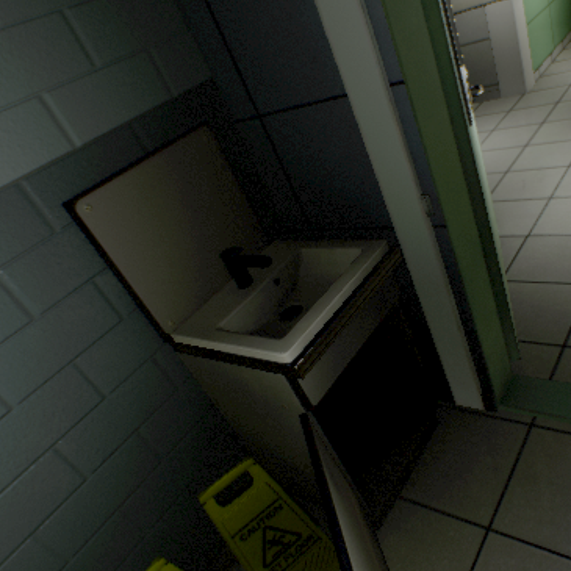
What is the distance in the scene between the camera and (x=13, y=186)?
5.07ft

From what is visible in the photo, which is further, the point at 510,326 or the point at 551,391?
the point at 510,326

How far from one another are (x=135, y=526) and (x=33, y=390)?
62cm

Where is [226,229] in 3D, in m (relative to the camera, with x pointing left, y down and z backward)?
(0.21, -0.21, -2.00)

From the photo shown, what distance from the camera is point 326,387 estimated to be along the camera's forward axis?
156 cm

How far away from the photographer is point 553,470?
1.74 metres

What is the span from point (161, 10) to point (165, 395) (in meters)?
1.31

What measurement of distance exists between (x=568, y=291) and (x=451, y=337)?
1.02 metres

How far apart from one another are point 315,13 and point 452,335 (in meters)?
1.24

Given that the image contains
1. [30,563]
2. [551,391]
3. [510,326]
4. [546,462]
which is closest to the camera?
[30,563]

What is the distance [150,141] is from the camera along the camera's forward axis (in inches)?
71.4

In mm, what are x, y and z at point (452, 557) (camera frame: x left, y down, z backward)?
(-603, 979, -1663)

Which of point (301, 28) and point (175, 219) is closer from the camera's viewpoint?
point (301, 28)

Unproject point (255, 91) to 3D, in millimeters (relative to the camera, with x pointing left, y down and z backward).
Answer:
(87, -685, -1877)

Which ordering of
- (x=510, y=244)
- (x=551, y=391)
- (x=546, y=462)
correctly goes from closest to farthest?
(x=546, y=462) < (x=551, y=391) < (x=510, y=244)

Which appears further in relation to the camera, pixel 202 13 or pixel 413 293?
pixel 413 293

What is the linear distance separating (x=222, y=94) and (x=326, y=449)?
1353 mm

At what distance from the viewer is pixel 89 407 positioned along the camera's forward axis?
66.8 inches

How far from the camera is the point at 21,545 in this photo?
157cm

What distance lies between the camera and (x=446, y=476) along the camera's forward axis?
1.94 meters

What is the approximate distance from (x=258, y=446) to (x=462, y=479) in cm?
84

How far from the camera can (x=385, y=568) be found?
1.57 m

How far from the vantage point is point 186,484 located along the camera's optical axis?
6.38 feet
